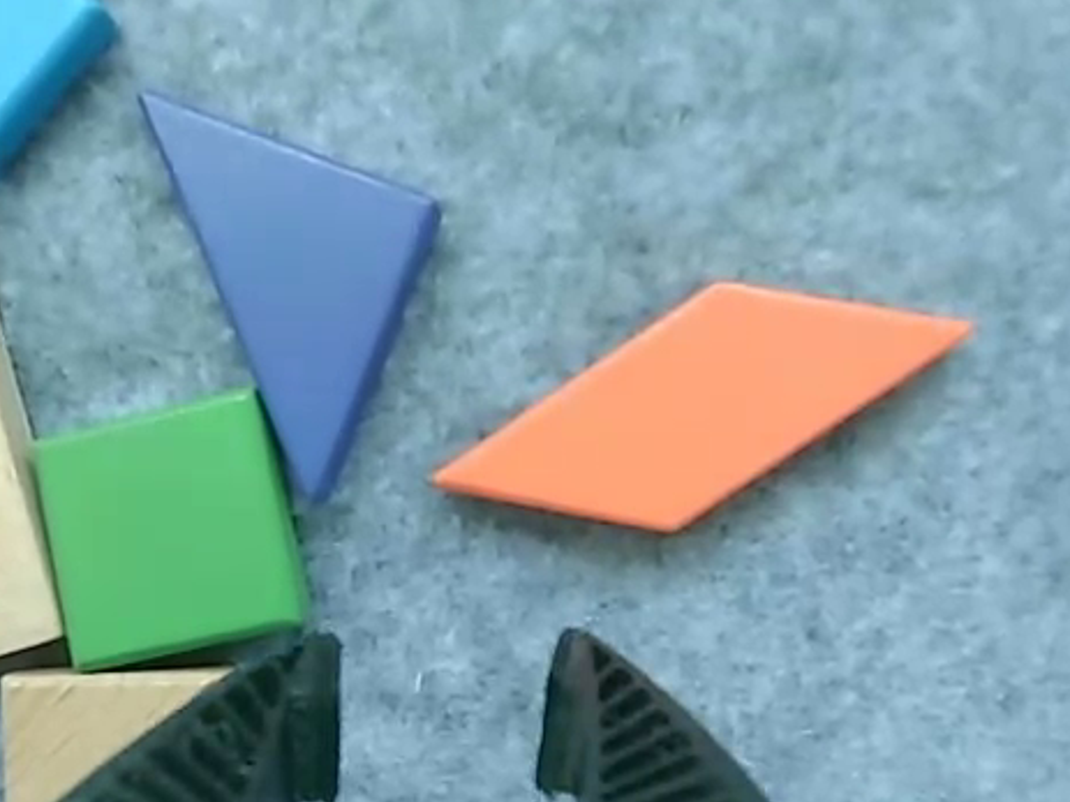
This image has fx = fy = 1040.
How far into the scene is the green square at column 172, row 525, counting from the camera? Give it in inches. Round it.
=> It's 6 in away.
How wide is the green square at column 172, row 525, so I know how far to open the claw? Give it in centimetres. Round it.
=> Probably around 4 cm.
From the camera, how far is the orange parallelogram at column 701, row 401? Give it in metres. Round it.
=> Approximately 0.15 m.
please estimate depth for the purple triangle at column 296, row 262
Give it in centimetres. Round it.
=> Depth: 16 cm.
